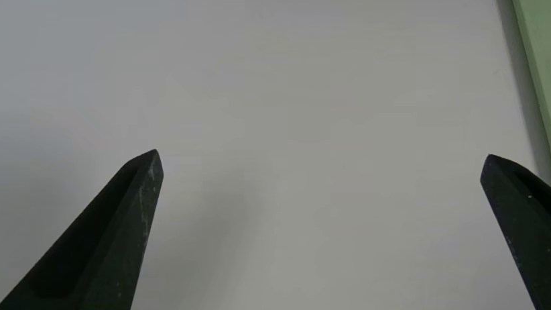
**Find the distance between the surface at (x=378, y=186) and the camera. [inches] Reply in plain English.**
Measured from the camera, the surface at (x=378, y=186) is 10.9 in away.

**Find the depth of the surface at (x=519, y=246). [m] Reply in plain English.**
In camera coordinates, the surface at (x=519, y=246) has a depth of 0.101 m.

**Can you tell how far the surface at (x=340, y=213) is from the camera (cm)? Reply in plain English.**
The depth of the surface at (x=340, y=213) is 26.9 cm.

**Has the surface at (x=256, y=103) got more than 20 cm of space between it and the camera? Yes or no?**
yes

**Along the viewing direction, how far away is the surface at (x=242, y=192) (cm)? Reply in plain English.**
In camera coordinates, the surface at (x=242, y=192) has a depth of 27.3 cm.

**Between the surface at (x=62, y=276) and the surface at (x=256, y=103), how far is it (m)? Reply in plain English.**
The surface at (x=256, y=103) and the surface at (x=62, y=276) sit about 0.227 m from each other.

